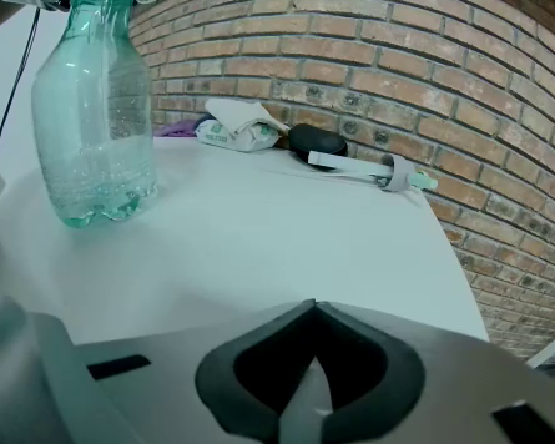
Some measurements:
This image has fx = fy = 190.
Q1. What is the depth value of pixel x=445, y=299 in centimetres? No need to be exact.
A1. 12 centimeters

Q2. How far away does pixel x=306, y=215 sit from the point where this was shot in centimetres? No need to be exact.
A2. 22 centimeters

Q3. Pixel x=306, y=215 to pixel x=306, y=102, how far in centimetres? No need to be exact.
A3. 35 centimeters

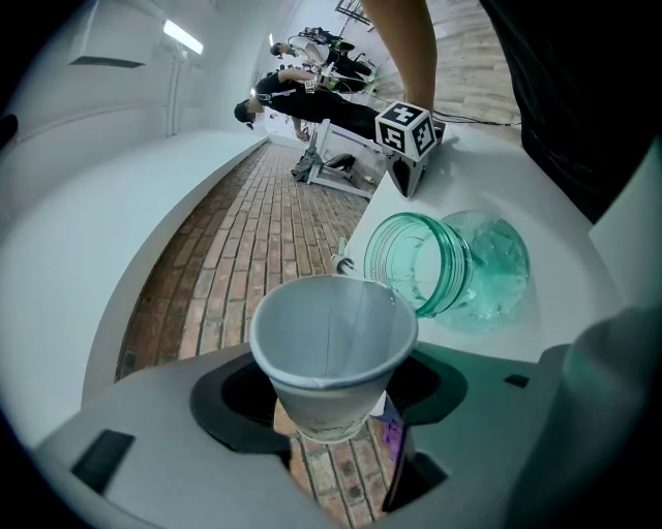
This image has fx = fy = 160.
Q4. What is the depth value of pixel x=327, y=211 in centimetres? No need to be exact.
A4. 110 centimeters

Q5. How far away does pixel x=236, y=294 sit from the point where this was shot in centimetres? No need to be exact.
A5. 45 centimeters

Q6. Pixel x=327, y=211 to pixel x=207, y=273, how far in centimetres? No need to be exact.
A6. 87 centimeters

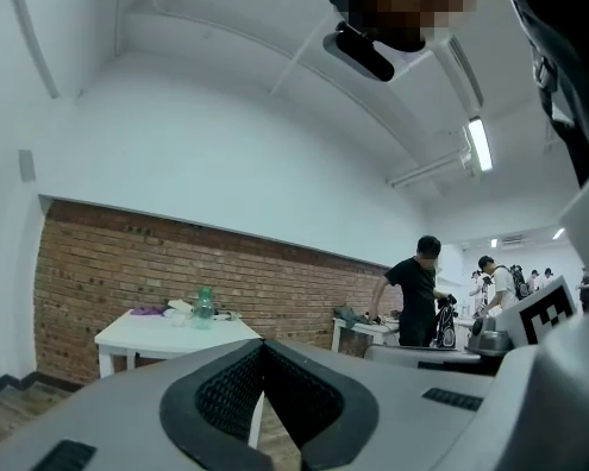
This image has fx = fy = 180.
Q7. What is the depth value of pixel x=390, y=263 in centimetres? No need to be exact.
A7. 246 centimeters

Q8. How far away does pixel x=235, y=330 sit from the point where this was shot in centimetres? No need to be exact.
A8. 98 centimeters

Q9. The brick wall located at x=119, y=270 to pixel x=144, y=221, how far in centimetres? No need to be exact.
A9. 40 centimeters

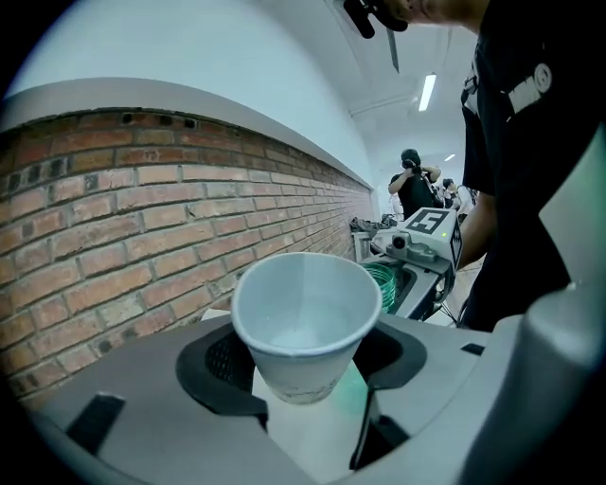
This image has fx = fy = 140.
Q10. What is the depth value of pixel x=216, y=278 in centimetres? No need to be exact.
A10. 39 centimeters

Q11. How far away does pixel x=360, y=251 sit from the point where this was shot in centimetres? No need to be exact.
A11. 164 centimeters

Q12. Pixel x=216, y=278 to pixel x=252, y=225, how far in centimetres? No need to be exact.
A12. 22 centimeters

